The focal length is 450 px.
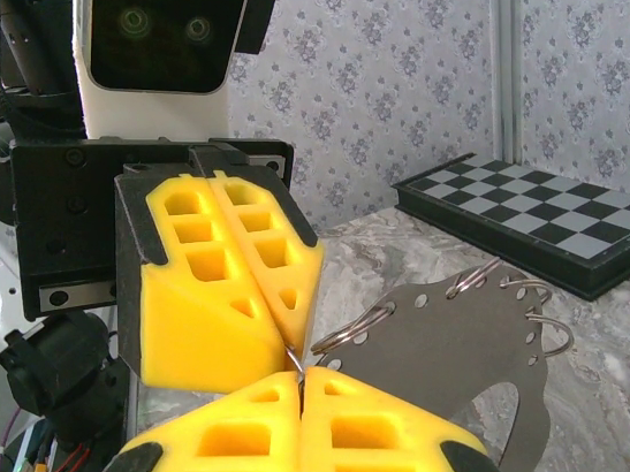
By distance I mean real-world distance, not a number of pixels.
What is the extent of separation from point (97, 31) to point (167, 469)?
4.50 inches

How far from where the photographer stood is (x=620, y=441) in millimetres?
367

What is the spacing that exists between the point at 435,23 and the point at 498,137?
257mm

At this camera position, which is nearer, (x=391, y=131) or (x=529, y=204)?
(x=529, y=204)

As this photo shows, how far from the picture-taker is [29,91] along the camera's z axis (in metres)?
0.191

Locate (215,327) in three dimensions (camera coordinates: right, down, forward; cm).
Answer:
(-2.2, 2.1, 10.1)

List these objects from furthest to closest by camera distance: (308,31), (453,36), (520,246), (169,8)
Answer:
(453,36), (308,31), (520,246), (169,8)

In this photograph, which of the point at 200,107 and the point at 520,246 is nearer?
the point at 200,107

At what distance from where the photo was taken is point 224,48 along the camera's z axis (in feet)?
0.452

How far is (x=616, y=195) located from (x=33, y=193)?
67.9 cm

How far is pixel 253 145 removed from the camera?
0.175m

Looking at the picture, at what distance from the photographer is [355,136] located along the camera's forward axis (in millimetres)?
787

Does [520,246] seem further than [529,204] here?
No

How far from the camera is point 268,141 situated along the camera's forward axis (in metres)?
0.182

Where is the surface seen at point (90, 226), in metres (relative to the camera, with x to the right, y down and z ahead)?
(-0.074, -0.003, 0.143)

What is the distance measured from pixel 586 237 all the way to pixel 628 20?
314 mm

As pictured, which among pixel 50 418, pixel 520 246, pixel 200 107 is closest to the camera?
pixel 200 107

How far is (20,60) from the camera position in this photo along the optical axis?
0.597 ft

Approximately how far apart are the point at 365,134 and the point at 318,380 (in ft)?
2.432

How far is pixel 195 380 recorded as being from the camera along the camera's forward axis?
10.8 centimetres

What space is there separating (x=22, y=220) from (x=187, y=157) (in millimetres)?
54

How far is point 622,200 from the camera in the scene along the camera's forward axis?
593 millimetres

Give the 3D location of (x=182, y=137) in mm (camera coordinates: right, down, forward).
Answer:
(-48, -35, 159)
